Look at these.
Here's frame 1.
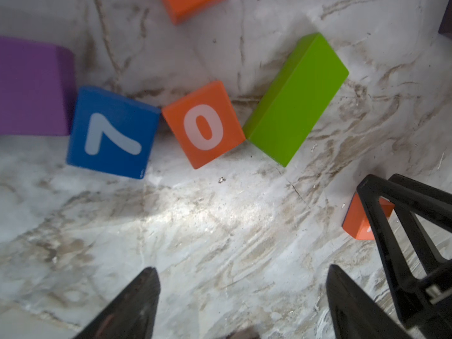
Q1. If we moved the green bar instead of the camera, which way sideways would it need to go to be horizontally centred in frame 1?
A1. Left.

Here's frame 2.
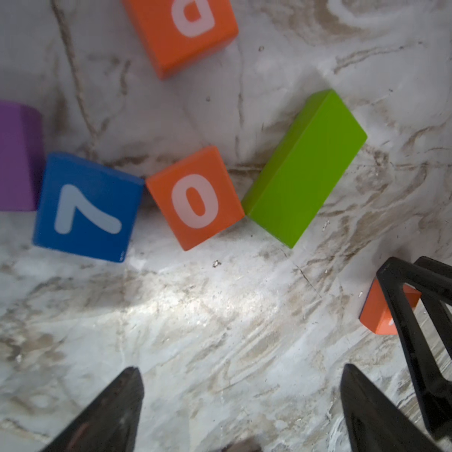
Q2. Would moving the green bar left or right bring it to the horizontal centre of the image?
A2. Left.

